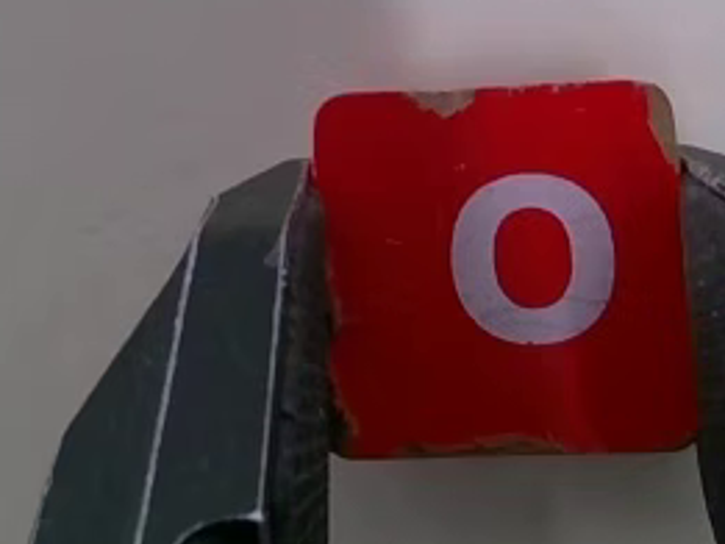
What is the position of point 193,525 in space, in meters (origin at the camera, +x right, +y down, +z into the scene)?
(-0.009, 0.014, 0.063)

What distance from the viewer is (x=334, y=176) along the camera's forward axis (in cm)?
9.9

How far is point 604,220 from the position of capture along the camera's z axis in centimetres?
9.6

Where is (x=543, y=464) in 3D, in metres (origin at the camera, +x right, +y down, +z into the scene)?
(0.016, 0.017, 0.102)

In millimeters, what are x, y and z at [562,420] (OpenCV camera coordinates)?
(17, 12, 93)

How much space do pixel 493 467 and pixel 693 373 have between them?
20mm

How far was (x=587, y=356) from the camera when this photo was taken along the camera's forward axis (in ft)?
0.309

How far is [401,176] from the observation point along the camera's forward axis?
0.098 metres

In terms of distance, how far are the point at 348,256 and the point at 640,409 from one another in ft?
0.091

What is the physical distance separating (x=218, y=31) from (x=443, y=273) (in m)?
0.039

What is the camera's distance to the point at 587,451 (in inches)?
3.65

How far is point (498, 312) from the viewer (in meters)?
0.096

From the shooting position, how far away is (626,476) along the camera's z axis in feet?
0.334

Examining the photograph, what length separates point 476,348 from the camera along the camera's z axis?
0.313ft

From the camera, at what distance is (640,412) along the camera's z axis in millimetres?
93
